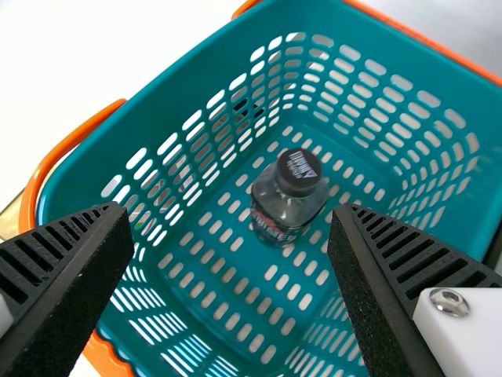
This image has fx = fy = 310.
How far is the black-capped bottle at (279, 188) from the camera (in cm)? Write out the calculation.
True size: about 6.5 cm
Edges: (262, 171), (312, 220)
Apparent size = sqrt((312 - 262)^2 + (220 - 171)^2) = 70 px
Distance from the camera = focal length * true size / apparent size = 310 * 6.5 / 70 = 28.8 cm
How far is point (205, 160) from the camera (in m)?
0.355
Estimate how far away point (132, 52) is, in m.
0.491
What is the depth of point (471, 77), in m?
0.290
